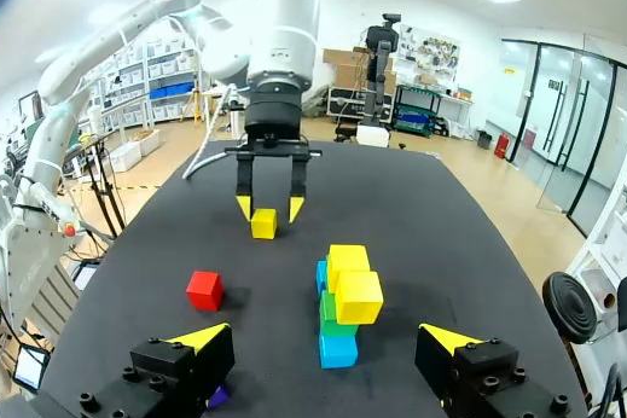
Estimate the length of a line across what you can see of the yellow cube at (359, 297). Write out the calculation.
Real size ~ 4.0 cm
Endpoints: (359, 272), (359, 324)
Size in pixels = 324 - 272 = 52 px
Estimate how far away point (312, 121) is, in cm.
361.6
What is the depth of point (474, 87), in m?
3.62
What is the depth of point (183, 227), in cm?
34.7
